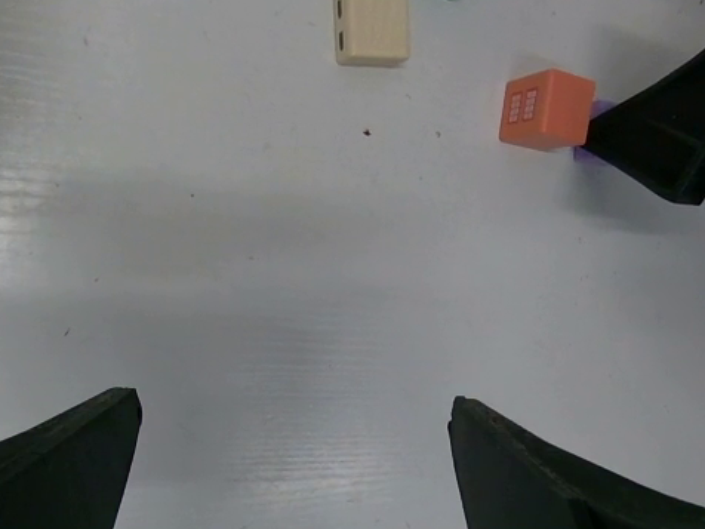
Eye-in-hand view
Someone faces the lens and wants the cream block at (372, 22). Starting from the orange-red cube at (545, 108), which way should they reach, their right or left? right
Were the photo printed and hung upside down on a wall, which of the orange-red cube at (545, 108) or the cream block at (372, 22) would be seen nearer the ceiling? the orange-red cube
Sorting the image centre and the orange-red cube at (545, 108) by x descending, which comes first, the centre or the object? the object
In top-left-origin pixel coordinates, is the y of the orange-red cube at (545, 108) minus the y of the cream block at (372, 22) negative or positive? positive
